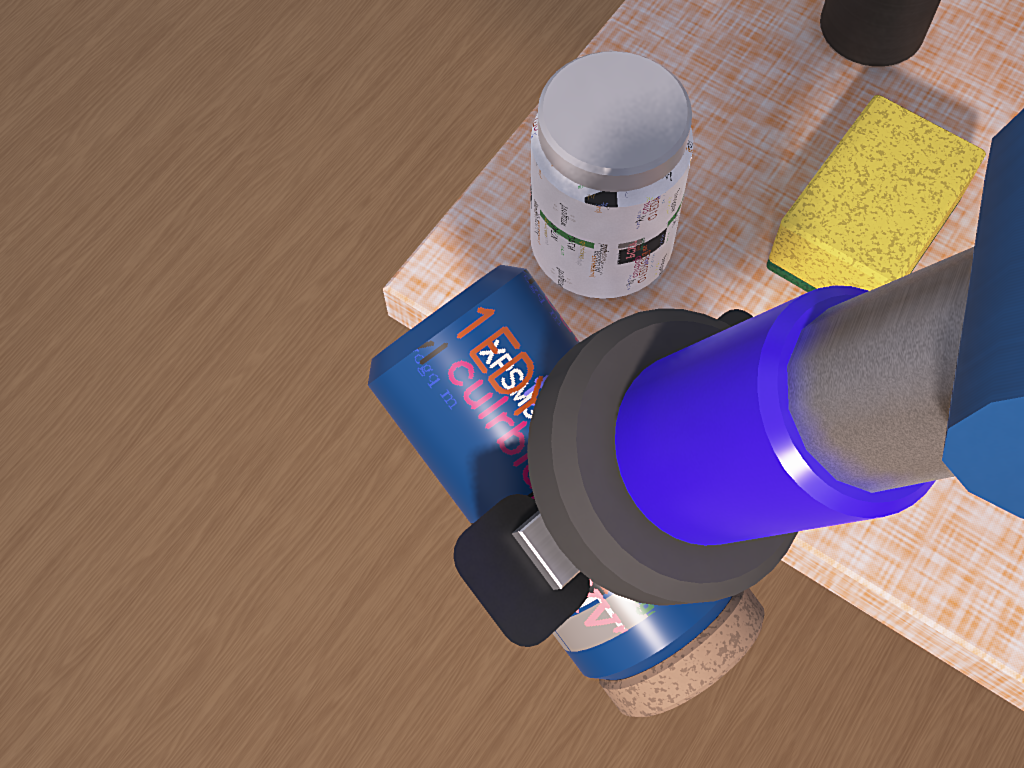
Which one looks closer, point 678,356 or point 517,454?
point 678,356

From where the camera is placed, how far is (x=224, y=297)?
158.8cm

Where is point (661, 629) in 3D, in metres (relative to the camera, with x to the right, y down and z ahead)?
(0.046, 0.076, 0.380)

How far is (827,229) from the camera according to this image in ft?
1.765

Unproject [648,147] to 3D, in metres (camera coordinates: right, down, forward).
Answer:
(0.053, -0.093, 0.484)

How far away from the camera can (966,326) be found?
0.205 meters

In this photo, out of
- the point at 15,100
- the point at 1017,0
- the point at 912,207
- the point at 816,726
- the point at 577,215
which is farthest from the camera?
the point at 15,100

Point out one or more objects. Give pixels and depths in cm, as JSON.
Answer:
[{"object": "sponge", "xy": [874, 201], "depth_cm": 54.4}]

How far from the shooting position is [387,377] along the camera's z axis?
38.3 centimetres

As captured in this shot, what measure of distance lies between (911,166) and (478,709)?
95.5 centimetres

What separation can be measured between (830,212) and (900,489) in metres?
0.296

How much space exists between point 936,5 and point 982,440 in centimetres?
45.7

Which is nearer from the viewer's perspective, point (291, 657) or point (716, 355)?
point (716, 355)

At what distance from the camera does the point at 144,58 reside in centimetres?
175.6

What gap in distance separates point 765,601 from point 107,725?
2.451 feet

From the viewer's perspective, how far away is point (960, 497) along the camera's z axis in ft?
1.728

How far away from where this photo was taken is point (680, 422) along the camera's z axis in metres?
0.292

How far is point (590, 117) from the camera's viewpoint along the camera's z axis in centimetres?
49.0
